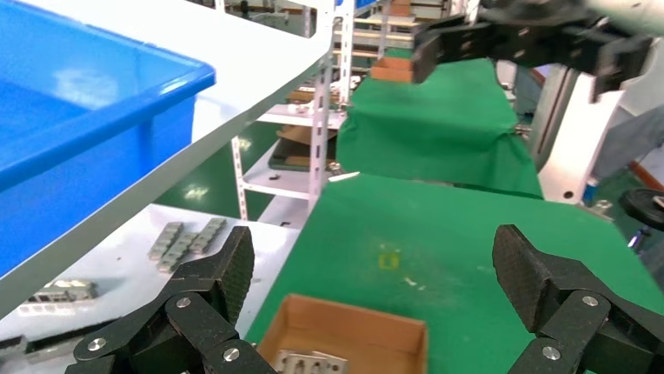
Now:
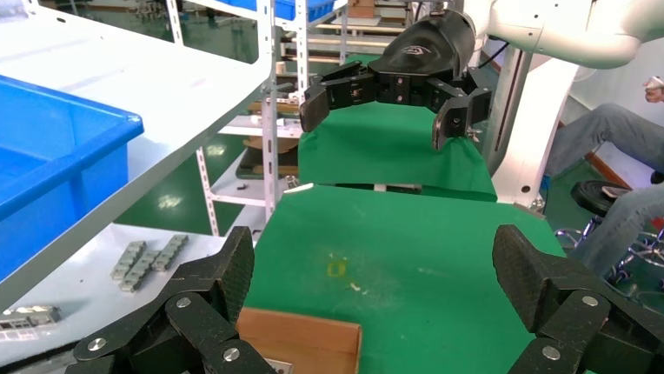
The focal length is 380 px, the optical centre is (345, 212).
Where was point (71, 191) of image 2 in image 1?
[139, 140]
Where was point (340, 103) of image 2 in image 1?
[447, 57]
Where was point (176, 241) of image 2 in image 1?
[214, 224]
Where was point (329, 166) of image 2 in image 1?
[368, 158]
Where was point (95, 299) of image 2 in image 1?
[132, 278]
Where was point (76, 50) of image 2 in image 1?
[130, 16]
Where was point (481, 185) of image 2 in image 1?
[527, 186]
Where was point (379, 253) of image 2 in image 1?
[433, 247]
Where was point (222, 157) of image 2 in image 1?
[249, 150]
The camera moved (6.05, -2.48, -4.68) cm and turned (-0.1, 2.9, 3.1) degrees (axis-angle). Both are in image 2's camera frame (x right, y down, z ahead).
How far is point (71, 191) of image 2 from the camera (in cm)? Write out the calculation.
Match in image 1: (139, 140)
Lens distortion: small
With the camera's turn undone = (139, 140) rotated by (0.1, -2.9, -3.1) degrees = (110, 149)
Shift in y = 149 − 191 = -42 px
Pixels from centre = 149 − 212 = -63 px
Depth = (focal length × move down − pixels from centre × move ahead) / shift = (380 × (-2.48) − (-63) × (-4.68)) / (-42) = (-942.4 − 294.84) / (-42) = -1237.24 / (-42) = 29.5 cm
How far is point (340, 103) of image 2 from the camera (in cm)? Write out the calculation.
Match in image 1: (447, 57)
Lens distortion: small
With the camera's turn undone = (447, 57) rotated by (0.1, -2.9, -3.1) degrees = (418, 53)
Shift in x = 418 − 340 = 78 px
Pixels from centre = 418 − 345 = 73 px
Depth = (focal length × move right − pixels from centre × move ahead) / shift = (380 × 6.05 − 73 × (-4.68)) / 78 = (2299 − (-341.64)) / 78 = 2640.64 / 78 = 33.9 cm
